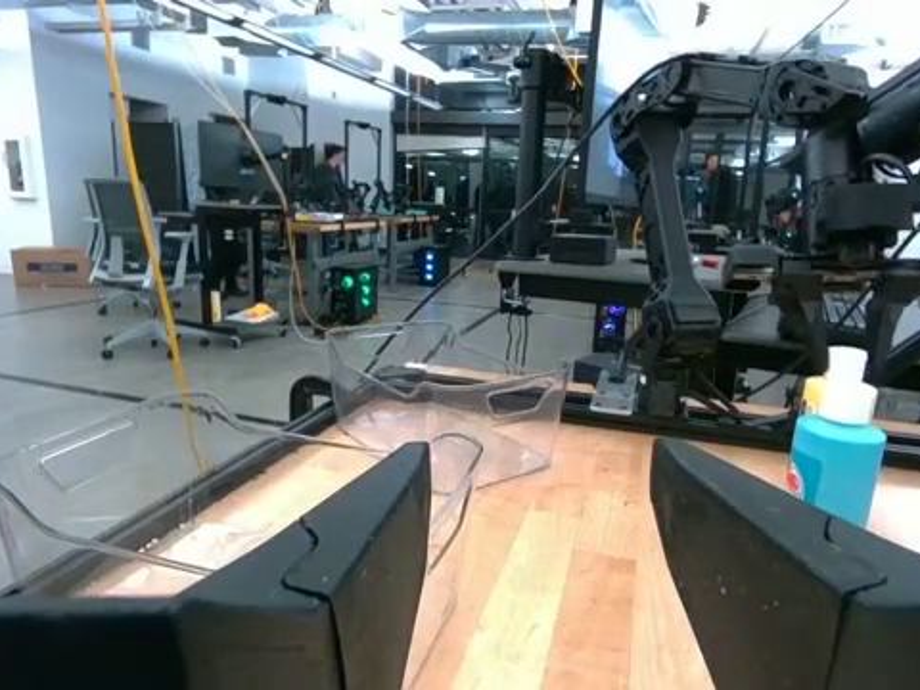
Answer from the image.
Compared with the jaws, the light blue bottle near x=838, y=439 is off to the right.
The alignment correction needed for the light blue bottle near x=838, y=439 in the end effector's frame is 206 millimetres to the right and 121 millimetres down.
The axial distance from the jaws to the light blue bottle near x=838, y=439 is 236 millimetres.
